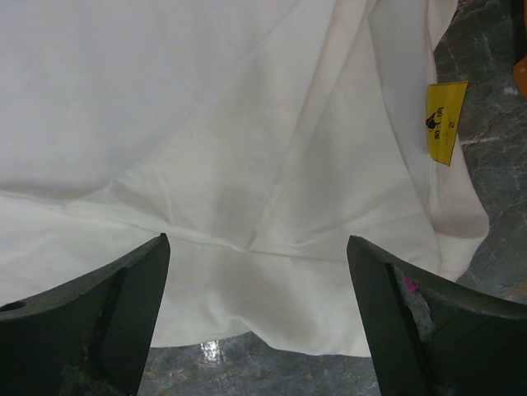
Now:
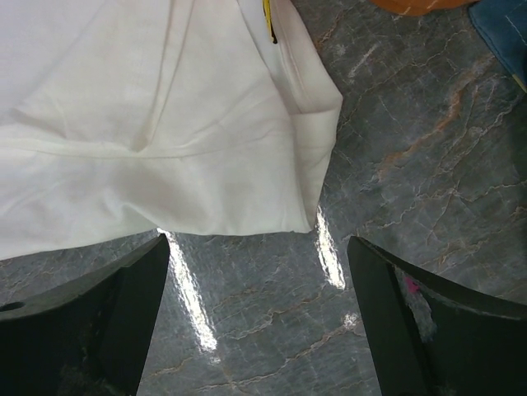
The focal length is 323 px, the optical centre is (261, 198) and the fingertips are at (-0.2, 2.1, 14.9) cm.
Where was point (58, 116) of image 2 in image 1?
[161, 193]
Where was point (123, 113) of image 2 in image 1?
[235, 201]
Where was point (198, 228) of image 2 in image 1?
[309, 348]
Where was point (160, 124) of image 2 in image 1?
[273, 216]
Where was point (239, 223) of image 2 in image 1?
[353, 345]
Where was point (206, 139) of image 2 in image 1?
[325, 242]
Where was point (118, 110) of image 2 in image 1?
[229, 196]
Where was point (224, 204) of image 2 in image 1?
[341, 324]
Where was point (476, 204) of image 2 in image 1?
out of view
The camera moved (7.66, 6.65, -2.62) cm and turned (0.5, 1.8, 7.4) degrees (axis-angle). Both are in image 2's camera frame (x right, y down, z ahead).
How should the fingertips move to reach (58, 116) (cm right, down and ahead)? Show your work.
Match in image 1: (161, 193)
Lens distortion: small
Corrected for the turn = (161, 193) rotated by (-0.5, -1.8, -7.4) degrees = (150, 209)
Shift in y = 209 - 116 = 93 px
Pixels from centre = 209 - 198 = 11 px
Depth = (focal length * move down - pixels from centre * move ahead) / shift = (323 * 6.65 - 11 * (-2.62)) / 93 = (2147.95 - (-28.82)) / 93 = 2176.77 / 93 = 23.4 cm
Right of the camera ~ -15.0 cm
Down from the camera ~ -6.0 cm
From the fingertips = (right, down, depth) - fingertips = (-15.0, -6.0, 23.4) - (-0.2, 2.1, 14.9) = (-14.8, -8.1, 8.5) cm
Would closing now pinch that exact spot? no
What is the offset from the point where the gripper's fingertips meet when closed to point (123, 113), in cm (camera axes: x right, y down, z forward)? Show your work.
Match in image 1: (235, 201)
Lens distortion: small
Corrected for the turn = (235, 201) rotated by (-0.5, -1.8, -7.4) degrees = (226, 208)
Shift in x = 226 - 123 = 103 px
Pixels from centre = 226 - 261 = -35 px
Depth = (focal length * move right - pixels from centre * move ahead) / shift = (323 * 7.66 - (-35) * (-2.62)) / 103 = (2474.18 - 91.7) / 103 = 2382.48 / 103 = 23.1 cm
Right of the camera = (x - centre x) * depth / focal length = (123 - 261) * 23.1 / 323 = -9.9 cm
Down from the camera = (y - centre y) * depth / focal length = (113 - 198) * 23.1 / 323 = -6.1 cm
From the fingertips = (right, down, depth) - fingertips = (-9.9, -6.1, 23.1) - (-0.2, 2.1, 14.9) = (-9.7, -8.2, 8.2) cm
Would closing now pinch that exact spot? no
